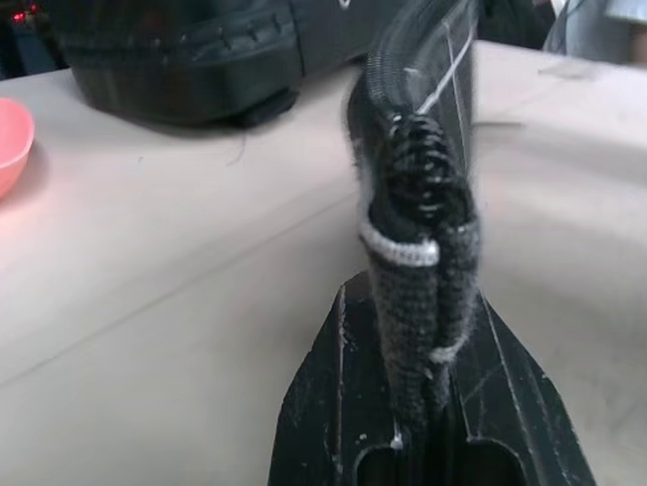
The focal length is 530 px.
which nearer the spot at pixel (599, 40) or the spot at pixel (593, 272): The spot at pixel (593, 272)
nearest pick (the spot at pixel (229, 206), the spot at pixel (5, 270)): The spot at pixel (5, 270)
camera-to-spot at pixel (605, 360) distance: 190 millimeters
